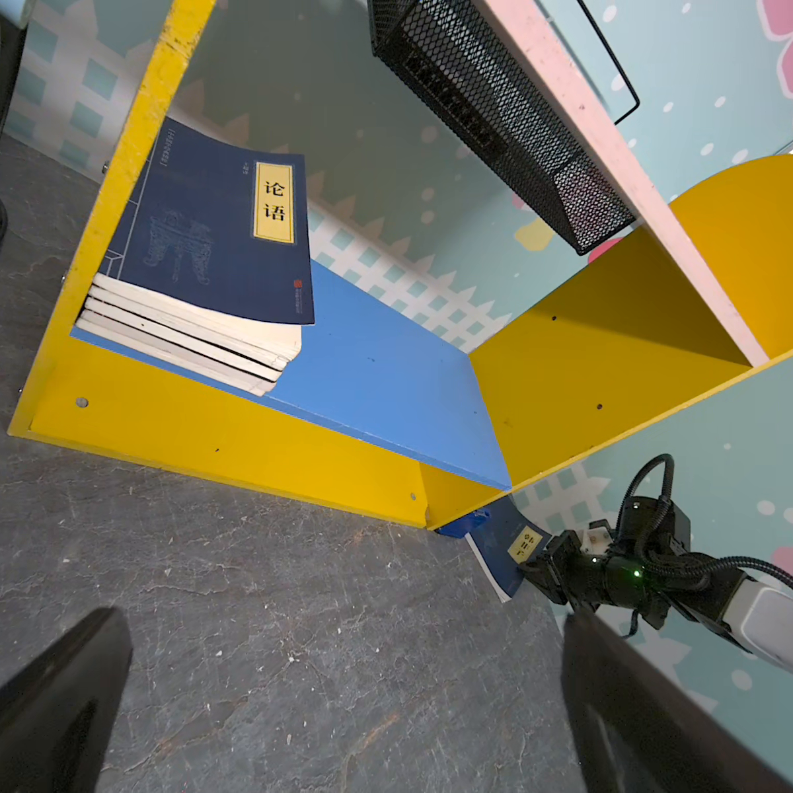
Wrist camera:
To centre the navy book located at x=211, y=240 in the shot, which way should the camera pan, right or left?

left

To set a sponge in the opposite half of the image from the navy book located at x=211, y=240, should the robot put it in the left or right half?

right

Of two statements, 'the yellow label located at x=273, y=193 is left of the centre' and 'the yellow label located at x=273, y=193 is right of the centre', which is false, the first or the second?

the second

